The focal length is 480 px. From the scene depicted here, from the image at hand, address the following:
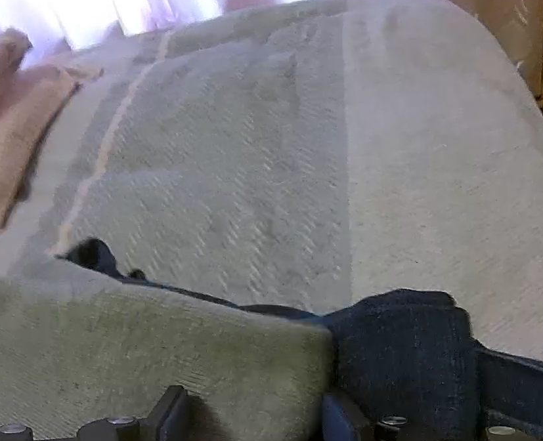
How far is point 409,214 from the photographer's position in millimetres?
405

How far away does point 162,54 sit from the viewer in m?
0.858

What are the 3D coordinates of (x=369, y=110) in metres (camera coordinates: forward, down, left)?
(0.546, -0.128, -0.113)

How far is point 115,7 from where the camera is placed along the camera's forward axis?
1376 mm

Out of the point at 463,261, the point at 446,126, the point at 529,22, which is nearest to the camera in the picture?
the point at 463,261

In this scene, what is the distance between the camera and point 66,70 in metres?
0.835

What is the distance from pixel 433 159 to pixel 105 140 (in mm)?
463

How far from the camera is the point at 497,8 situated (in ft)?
4.209

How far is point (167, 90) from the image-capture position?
2.395ft

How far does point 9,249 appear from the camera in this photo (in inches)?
22.25

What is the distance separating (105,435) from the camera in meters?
0.085

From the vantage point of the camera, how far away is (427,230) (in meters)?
0.384

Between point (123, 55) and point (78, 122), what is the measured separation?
239 mm

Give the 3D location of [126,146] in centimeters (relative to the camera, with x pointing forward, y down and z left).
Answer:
(65.6, -10.6, 20.1)

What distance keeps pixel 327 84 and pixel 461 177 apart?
0.256m

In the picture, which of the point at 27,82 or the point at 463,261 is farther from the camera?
the point at 27,82

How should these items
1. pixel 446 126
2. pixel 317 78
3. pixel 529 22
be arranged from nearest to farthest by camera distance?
pixel 446 126 < pixel 317 78 < pixel 529 22

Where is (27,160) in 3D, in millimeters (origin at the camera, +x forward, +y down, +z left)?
(669, -99, 366)

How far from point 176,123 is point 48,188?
0.664ft

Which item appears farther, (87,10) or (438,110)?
(87,10)

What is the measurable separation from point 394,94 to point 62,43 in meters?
1.337

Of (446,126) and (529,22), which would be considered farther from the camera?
(529,22)

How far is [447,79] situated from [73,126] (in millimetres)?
554
